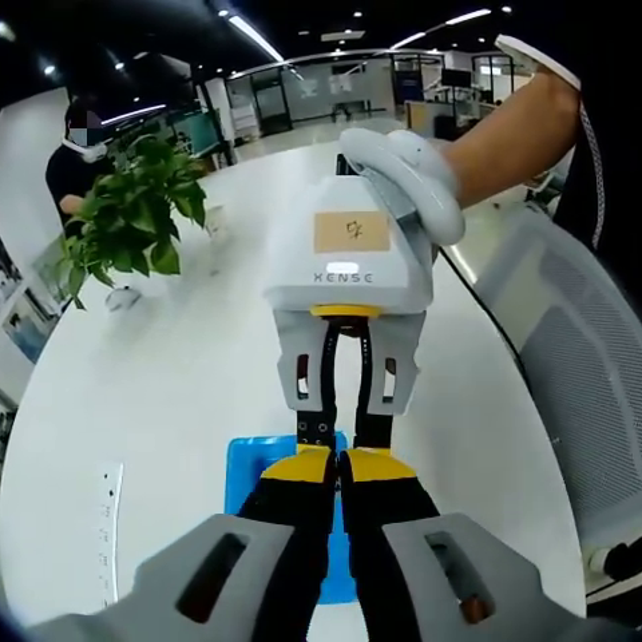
Estimate the distance from the camera to the blue container seen at (252, 455). (in m) Tell me briefly.
It's roughly 0.275 metres from the lens.
The tan label seen at (340, 230): how long (m)? Tell me briefly.
I make the tan label seen at (340, 230) about 0.026 metres.
